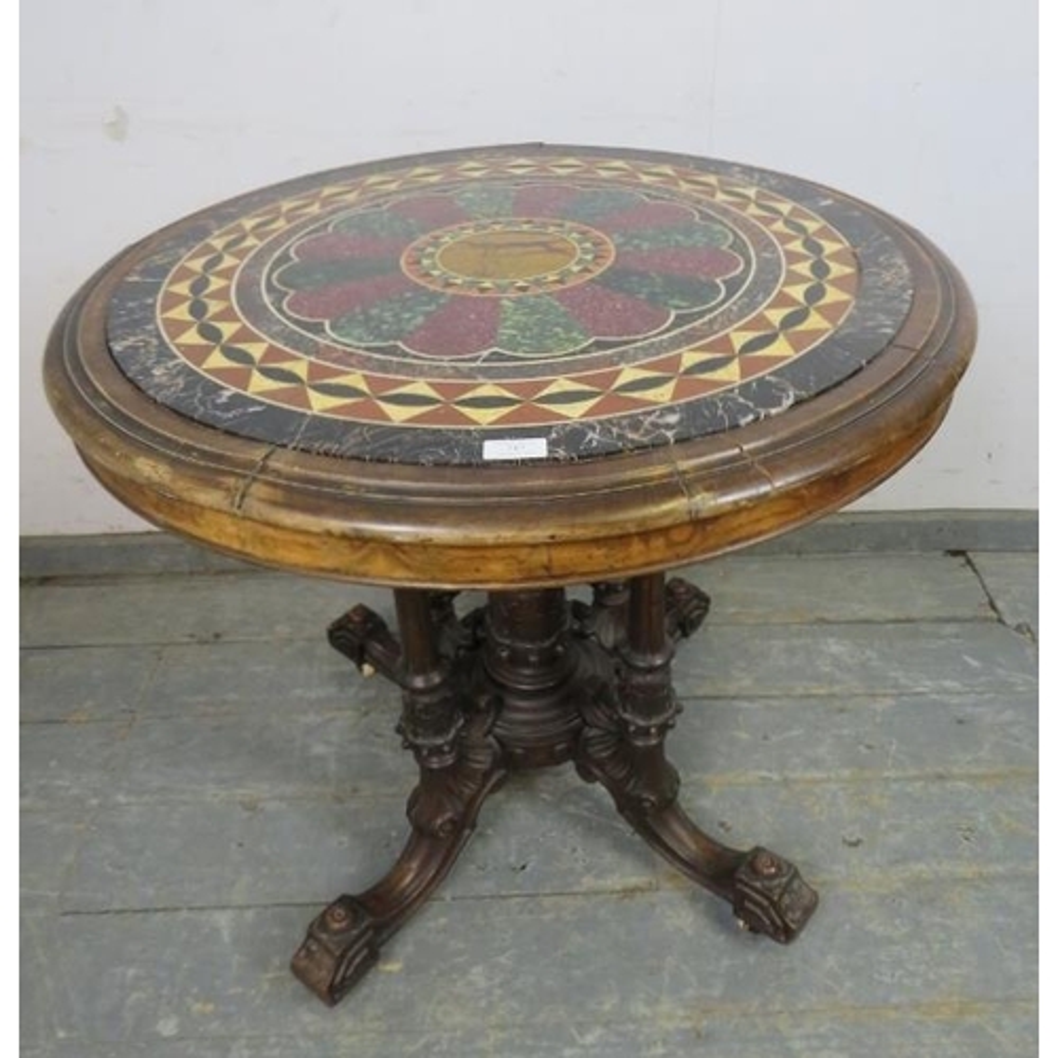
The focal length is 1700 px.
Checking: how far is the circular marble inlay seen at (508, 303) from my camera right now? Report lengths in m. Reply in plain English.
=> 1.21 meters.
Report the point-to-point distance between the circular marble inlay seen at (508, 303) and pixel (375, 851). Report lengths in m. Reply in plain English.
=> Best guess: 0.56 meters.
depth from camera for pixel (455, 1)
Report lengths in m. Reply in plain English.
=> Around 1.64 meters.
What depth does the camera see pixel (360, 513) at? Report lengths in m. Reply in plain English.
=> 1.01 meters from the camera.
